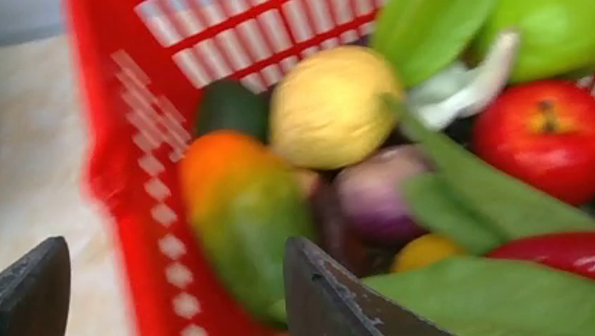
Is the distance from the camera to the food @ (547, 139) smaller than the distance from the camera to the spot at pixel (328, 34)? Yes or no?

Yes

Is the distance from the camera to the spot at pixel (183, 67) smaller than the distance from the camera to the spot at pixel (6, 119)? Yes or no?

Yes

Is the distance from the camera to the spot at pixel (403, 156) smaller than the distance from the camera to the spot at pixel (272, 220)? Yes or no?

No

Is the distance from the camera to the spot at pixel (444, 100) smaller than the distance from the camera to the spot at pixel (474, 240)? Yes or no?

No

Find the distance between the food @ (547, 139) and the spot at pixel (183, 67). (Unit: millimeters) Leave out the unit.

223

